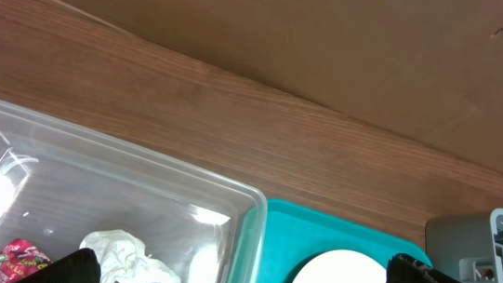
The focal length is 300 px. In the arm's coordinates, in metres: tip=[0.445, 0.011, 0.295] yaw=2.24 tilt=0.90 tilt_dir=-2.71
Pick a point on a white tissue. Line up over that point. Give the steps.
White tissue: at (128, 268)
Spot straight below the gripper: (172, 282)
Gap right in the image ≈ -0.048 m
Gap up in the image ≈ 0.011 m
Image right, in the arm's axes = (cos(yaw), sin(yaw)) = (cos(2.24), sin(2.24)) = (-0.620, 0.784)
Image up, in the arm's axes = (-sin(yaw), cos(yaw)) = (-0.784, -0.620)
Move = gap right · image right + gap up · image up = -0.048 · (-0.620, 0.784) + 0.011 · (-0.784, -0.620) = (0.021, -0.044) m
Target = tip + move = (0.445, 0.011) + (0.021, -0.044) = (0.466, -0.033) m
Length of the move = √(0.021² + (-0.044)²) = 0.049 m
Lined up before moving (within 0.02 m)? 0.049 ≥ 0.02, so no
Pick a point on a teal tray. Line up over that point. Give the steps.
Teal tray: at (306, 233)
Spot straight below the gripper: (172, 282)
Gap right in the image ≈ 0.181 m
Gap up in the image ≈ 0.068 m
Image right, in the arm's axes = (cos(yaw), sin(yaw)) = (cos(2.24), sin(2.24)) = (-0.620, 0.784)
Image up, in the arm's axes = (-sin(yaw), cos(yaw)) = (-0.784, -0.620)
Move = gap right · image right + gap up · image up = 0.181 · (-0.620, 0.784) + 0.068 · (-0.784, -0.620) = (-0.166, 0.100) m
Target = tip + move = (0.445, 0.011) + (-0.166, 0.100) = (0.279, 0.111) m
Length of the move = √((-0.166)² + 0.100²) = 0.194 m
Lined up before moving (within 0.02 m)? 0.194 ≥ 0.02, so no
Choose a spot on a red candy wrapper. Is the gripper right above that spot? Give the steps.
Red candy wrapper: at (21, 260)
Spot straight below the gripper: (172, 282)
Gap right in the image ≈ -0.154 m
Gap up in the image ≈ 0.017 m
Image right, in the arm's axes = (cos(yaw), sin(yaw)) = (cos(2.24), sin(2.24)) = (-0.620, 0.784)
Image up, in the arm's axes = (-sin(yaw), cos(yaw)) = (-0.784, -0.620)
Move = gap right · image right + gap up · image up = -0.154 · (-0.620, 0.784) + 0.017 · (-0.784, -0.620) = (0.082, -0.131) m
Target = tip + move = (0.445, 0.011) + (0.082, -0.131) = (0.527, -0.120) m
Length of the move = √(0.082² + (-0.131)²) = 0.155 m
Lined up (within 0.02 m)? 0.155 ≥ 0.02, so no
